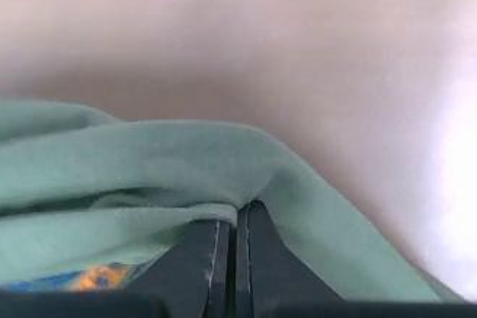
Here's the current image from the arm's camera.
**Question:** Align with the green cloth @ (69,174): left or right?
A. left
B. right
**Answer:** A

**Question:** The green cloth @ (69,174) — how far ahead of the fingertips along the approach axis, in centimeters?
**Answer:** 1.8 cm

